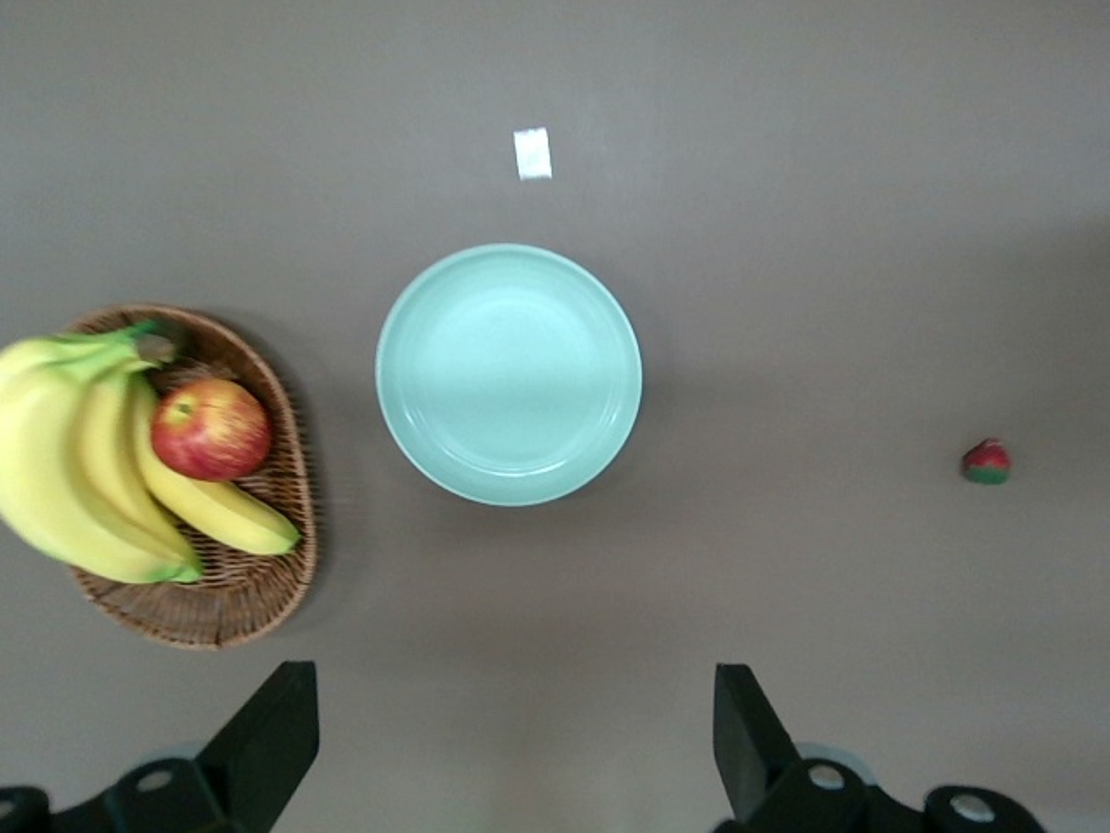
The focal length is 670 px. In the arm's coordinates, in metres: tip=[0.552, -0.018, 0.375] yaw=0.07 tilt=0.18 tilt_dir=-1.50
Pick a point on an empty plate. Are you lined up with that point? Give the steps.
Empty plate: pixel (510, 373)
Going straight down, the gripper lands at: (546, 378)
Error right in the picture ~ -0.028 m
Error up in the picture ~ 0.004 m
Picture right, in the arm's axes = (cos(yaw), sin(yaw)) = (cos(0.07), sin(0.07)) = (0.998, 0.070)
Picture up, in the arm's axes = (-sin(yaw), cos(yaw)) = (-0.070, 0.998)
Move = error right * picture right + error up * picture up = -0.028 * (0.998, 0.070) + 0.004 * (-0.070, 0.998) = (-0.028, 0.002) m
New position = tip + move = (0.552, -0.018) + (-0.028, 0.002) = (0.524, -0.016) m
Length of the move = sqrt((-0.028)**2 + 0.002**2) = 0.028 m
Lined up (within 0.02 m)? 0.028 >= 0.02, so no
